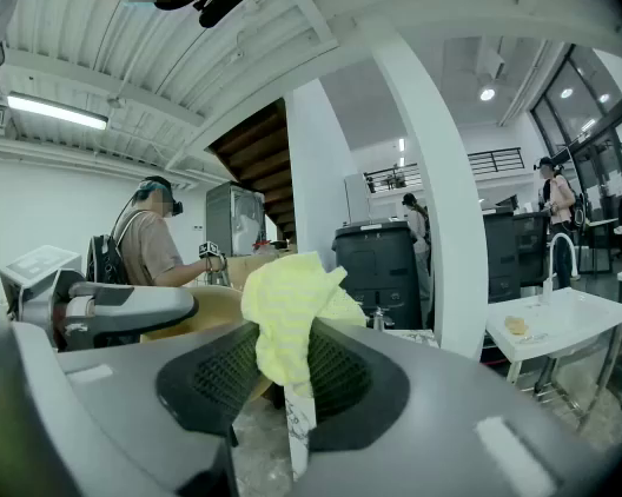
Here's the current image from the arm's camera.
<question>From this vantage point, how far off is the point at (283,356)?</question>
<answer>I'd estimate 9.8 cm.</answer>
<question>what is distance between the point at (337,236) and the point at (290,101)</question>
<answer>Close to 130.7 cm.</answer>
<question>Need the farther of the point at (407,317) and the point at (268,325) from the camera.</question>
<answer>My answer is the point at (407,317).</answer>
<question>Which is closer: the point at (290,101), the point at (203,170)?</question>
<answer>The point at (290,101) is nearer.</answer>
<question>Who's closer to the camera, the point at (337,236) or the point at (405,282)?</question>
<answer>the point at (405,282)</answer>
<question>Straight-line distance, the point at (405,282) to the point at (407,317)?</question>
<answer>Around 23.1 cm.</answer>
